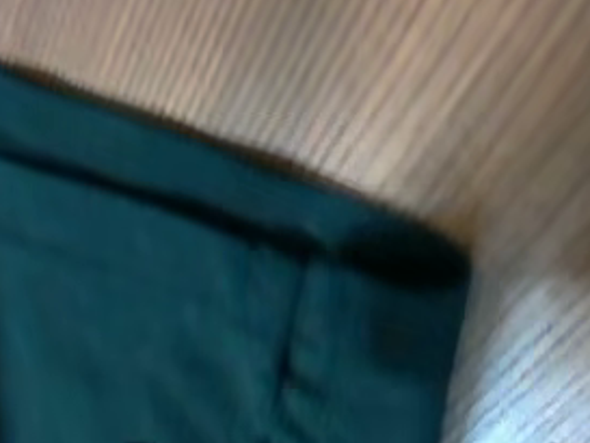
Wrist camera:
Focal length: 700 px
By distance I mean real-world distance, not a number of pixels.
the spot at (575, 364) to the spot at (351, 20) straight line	2.6 in
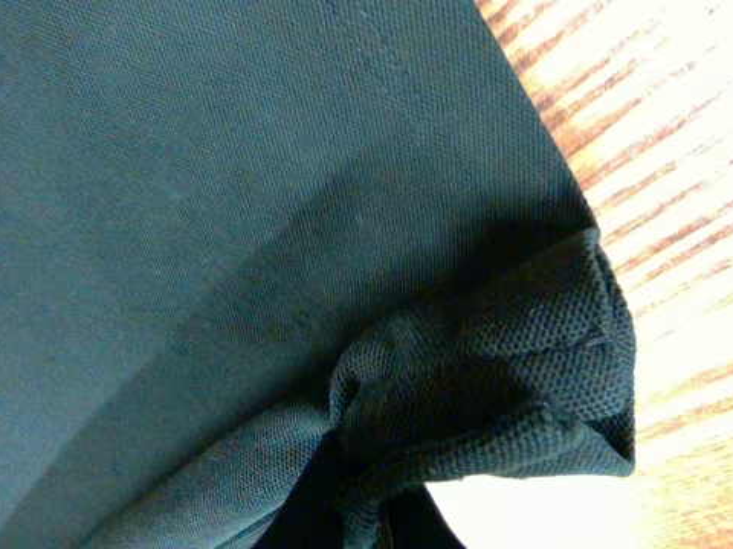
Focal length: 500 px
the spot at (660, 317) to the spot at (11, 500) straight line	9.1 in
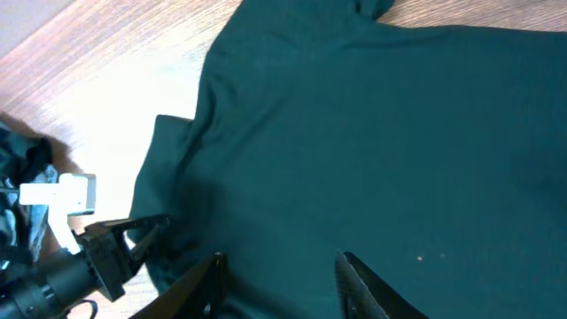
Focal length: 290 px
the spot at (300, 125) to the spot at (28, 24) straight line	21.1 in
